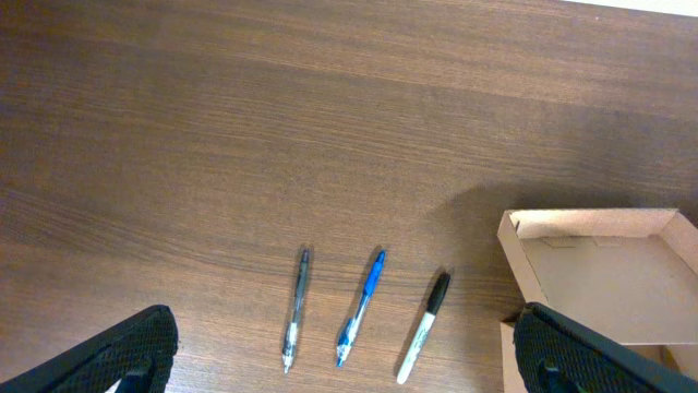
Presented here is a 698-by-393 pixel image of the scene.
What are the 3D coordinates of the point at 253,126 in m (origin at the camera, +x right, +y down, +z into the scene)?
(-0.125, -0.091, 0.456)

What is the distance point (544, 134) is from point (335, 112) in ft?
0.892

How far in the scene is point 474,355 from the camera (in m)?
0.416

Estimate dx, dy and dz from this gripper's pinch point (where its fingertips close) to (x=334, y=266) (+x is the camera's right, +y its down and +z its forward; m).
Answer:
(-0.019, 0.051, 0.335)

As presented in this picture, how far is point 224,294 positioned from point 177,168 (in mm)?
169

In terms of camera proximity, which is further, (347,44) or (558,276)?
(347,44)

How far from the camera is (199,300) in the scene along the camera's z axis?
0.424 meters

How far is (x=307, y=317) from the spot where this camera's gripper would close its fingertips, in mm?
348

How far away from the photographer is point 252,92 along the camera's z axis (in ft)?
1.517

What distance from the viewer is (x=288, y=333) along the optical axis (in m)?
0.416

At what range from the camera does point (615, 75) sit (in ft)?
1.530

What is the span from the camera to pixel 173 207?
1.445 feet

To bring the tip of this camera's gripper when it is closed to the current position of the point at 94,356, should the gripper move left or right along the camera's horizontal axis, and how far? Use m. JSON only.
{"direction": "left", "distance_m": 0.047}

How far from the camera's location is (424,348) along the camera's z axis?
41.7cm

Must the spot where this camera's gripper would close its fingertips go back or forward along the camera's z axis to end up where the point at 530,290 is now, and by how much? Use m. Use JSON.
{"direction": "forward", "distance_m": 0.240}

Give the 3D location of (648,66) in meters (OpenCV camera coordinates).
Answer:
(0.399, -0.175, 0.469)

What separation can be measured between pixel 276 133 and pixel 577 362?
0.424m

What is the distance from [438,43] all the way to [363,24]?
0.341 ft

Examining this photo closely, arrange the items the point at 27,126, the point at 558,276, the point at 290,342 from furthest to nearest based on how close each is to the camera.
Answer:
1. the point at 27,126
2. the point at 290,342
3. the point at 558,276

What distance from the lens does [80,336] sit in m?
0.418

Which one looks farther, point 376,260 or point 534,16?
point 534,16

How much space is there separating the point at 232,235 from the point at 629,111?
1.758 ft

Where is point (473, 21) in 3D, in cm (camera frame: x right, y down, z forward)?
(16.7, -23.8, 47.7)

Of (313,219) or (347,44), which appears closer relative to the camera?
(313,219)

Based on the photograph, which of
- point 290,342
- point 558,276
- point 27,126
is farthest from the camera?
point 27,126

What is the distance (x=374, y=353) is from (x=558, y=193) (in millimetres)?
302

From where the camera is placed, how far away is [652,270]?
0.376 metres
